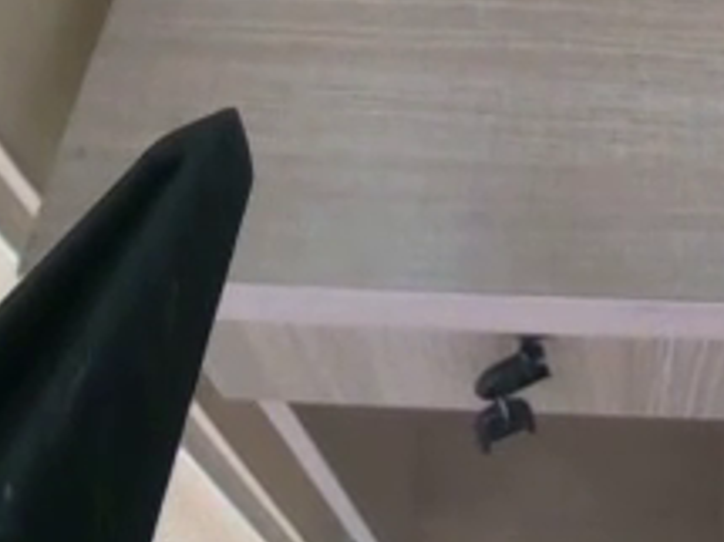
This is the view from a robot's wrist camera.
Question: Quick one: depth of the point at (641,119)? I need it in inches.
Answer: about 14.8 inches

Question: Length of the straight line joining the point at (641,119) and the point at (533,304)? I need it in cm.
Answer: about 7.8 centimetres

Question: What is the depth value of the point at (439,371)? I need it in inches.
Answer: about 17.1 inches

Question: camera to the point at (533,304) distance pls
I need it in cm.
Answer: about 35.4 centimetres

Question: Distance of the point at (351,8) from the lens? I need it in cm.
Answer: about 42.0 centimetres

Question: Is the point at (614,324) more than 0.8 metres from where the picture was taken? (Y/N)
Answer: N

